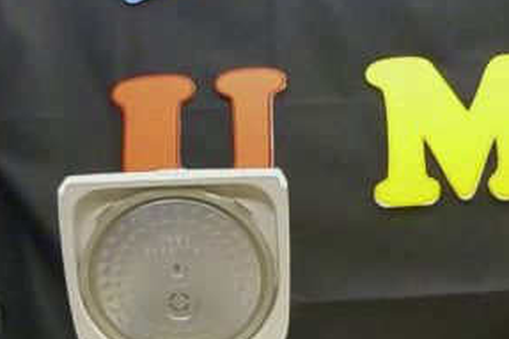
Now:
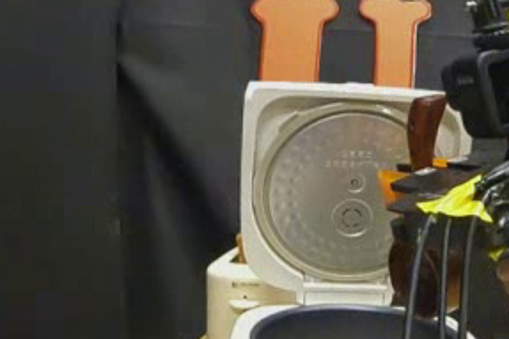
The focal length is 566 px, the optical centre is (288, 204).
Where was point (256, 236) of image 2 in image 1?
[89, 326]
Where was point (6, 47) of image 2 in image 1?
out of view
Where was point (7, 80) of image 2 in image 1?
out of view
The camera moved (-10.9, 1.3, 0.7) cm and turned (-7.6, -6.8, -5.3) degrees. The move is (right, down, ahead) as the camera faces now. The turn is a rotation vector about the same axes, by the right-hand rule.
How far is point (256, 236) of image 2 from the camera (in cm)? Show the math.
Same point in image 1: (89, 326)
Lens distortion: too large to triangulate
Estimated depth: about 55.2 cm
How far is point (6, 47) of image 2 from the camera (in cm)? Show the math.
Same point in image 1: out of view, so can't triangulate
Estimated depth: about 74.8 cm
